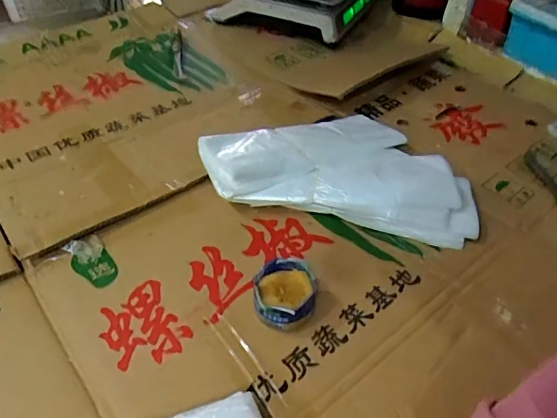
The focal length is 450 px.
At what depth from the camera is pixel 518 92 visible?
97.2 cm

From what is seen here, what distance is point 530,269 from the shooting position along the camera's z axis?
0.591 meters

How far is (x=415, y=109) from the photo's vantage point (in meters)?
0.843

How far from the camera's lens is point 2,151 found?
0.711 meters

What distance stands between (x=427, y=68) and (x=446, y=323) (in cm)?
61.3

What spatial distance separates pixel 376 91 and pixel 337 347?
555 mm

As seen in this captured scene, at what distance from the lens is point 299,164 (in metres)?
0.644

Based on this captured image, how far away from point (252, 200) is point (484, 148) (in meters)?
0.423

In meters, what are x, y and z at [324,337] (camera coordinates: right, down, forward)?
(0.051, 0.142, 0.498)

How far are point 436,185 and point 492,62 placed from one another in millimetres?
476

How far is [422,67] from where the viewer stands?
2.981 feet

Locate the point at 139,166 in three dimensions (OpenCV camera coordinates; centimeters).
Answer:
(-21.2, -6.5, 68.9)

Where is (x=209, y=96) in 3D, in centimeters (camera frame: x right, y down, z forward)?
(-13.1, -21.4, 85.6)

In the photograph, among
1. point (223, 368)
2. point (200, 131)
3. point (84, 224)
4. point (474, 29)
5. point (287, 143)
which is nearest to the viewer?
point (223, 368)

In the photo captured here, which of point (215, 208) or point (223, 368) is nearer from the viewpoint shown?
point (223, 368)

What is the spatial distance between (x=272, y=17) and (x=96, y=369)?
0.793m

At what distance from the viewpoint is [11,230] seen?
1.917 ft

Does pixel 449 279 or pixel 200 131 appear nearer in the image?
pixel 449 279

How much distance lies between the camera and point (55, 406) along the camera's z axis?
44.7cm

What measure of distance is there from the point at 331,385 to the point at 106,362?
0.237 meters

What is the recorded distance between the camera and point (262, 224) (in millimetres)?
624

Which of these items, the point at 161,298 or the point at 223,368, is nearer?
the point at 223,368

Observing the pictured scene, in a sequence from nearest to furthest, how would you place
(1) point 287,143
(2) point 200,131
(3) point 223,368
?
1. (3) point 223,368
2. (1) point 287,143
3. (2) point 200,131
